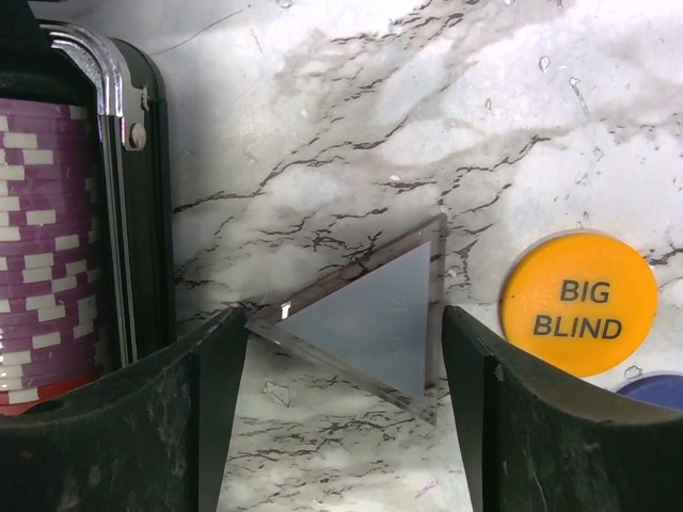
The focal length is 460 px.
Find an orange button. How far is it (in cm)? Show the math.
Location: (581, 292)
Edges: (514, 266), (648, 333)
Span in the image = √((648 − 514)² + (333 − 266)²) = 150 px
Real span ≈ 4.9 cm
Depth = focal length × real span ÷ span in the image = 460 × 4.9 ÷ 150 = 15.0 cm
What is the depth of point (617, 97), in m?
0.13
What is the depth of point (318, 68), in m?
0.13
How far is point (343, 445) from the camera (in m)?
0.17
